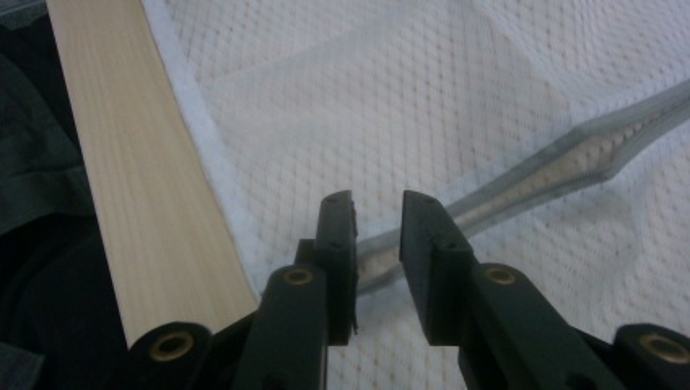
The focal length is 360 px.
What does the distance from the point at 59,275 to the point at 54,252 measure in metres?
0.017

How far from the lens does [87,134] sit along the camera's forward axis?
0.173 metres

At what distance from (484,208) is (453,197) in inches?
0.56

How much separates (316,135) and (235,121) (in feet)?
0.135

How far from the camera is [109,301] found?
19.5cm

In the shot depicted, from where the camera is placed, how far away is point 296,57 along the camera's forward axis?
185 millimetres

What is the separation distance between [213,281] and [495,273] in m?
0.119

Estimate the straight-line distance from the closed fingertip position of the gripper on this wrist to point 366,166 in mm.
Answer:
56

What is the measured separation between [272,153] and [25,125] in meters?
0.200

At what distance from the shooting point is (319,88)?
0.179 m

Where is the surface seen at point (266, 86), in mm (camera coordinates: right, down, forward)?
(-40, -55, 180)

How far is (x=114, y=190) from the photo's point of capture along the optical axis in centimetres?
16.4

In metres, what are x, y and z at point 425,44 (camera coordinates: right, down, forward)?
(0.043, -0.079, 0.185)

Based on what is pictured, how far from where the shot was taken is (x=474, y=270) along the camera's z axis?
7.0cm

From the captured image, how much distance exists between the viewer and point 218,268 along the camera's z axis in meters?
0.151

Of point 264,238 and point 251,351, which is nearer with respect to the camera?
point 251,351

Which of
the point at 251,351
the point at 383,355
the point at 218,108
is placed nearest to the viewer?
the point at 251,351

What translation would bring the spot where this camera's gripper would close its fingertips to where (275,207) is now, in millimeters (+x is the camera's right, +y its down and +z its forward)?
(-40, -1, 47)

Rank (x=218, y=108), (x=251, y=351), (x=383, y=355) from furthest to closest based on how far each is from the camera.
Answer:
1. (x=218, y=108)
2. (x=383, y=355)
3. (x=251, y=351)

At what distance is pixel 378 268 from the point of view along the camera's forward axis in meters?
0.149

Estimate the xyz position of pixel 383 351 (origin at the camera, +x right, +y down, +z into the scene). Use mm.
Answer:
(15, 62, 139)

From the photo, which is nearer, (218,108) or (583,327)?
(583,327)

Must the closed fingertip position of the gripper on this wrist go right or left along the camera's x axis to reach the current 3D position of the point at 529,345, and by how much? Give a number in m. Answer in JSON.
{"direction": "right", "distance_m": 0.018}

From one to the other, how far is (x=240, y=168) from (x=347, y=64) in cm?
7.7

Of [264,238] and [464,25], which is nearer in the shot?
[264,238]

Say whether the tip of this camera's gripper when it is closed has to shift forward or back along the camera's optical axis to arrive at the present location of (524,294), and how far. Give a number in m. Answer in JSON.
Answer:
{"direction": "back", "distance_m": 0.049}

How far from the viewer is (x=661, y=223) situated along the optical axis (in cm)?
15.2
